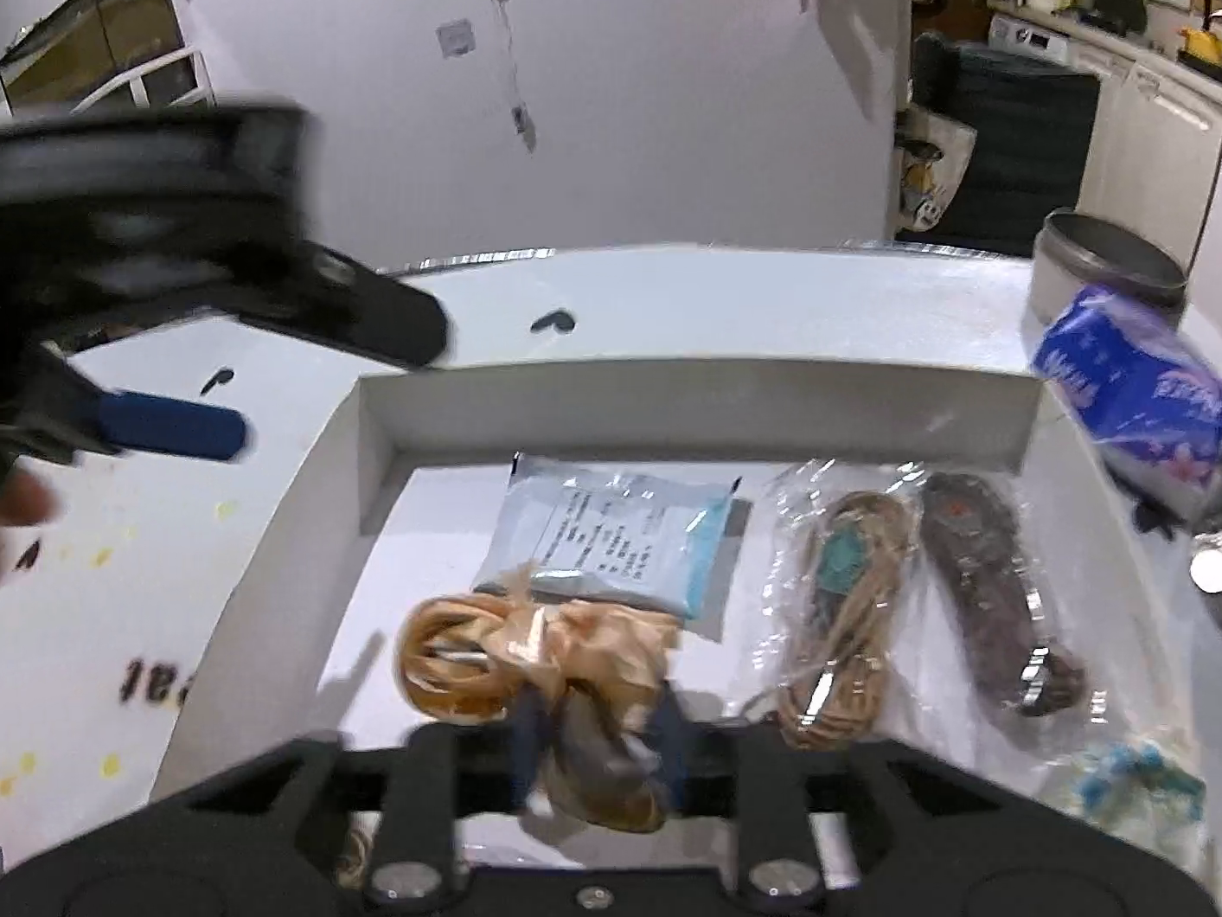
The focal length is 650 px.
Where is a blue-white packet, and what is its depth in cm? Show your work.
Pixel: (593, 534)
Endpoints: (497, 521), (715, 553)
Apparent span = √((715 − 497)² + (553 − 521)²) = 220 px
True span ≈ 9.4 cm
Depth = focal length × true span ÷ apparent span = 650 × 9.4 ÷ 220 = 27.8 cm
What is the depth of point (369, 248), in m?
1.058
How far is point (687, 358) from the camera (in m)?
0.257
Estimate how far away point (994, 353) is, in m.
0.313
